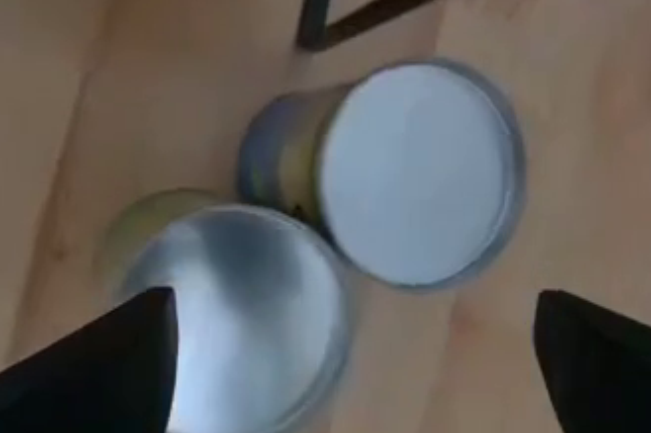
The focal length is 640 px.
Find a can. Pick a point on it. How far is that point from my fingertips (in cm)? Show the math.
Where the fingertips would meet: at (368, 323), depth ≈ 11.0 cm
Can: at (380, 157), depth ≈ 18.2 cm
Forward = object depth - fingertip depth = 18.2 - 11.0 = 7.2 cm
Right of the fingertips ≈ 1.0 cm
Down from the fingertips ≈ -3.4 cm
Total distance = √(forward² + right² + down²) = √(7.2² + 1.0² + (-3.4)²) = 8.0 cm
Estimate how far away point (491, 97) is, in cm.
19.4
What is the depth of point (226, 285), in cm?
17.1
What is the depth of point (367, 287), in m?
0.288
